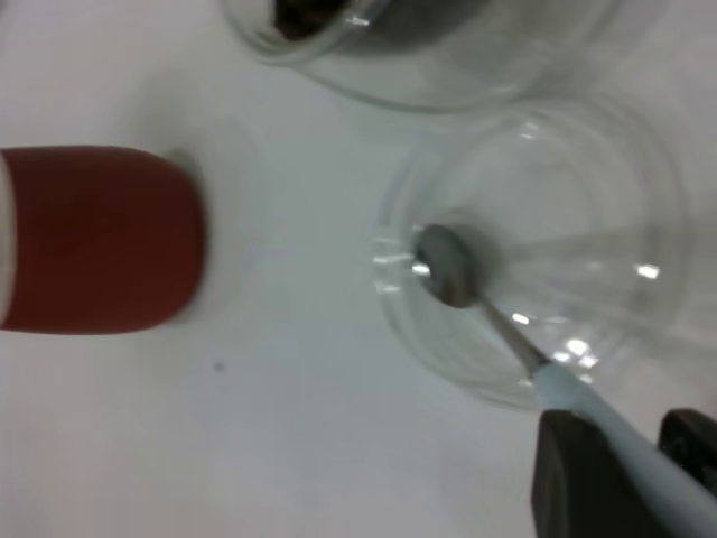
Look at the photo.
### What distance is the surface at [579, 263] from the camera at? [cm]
18.2

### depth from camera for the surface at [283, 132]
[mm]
283

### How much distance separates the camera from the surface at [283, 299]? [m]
0.285

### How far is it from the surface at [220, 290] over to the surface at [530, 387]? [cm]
17.5

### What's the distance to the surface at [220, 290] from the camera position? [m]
0.324

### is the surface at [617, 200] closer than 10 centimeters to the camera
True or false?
False

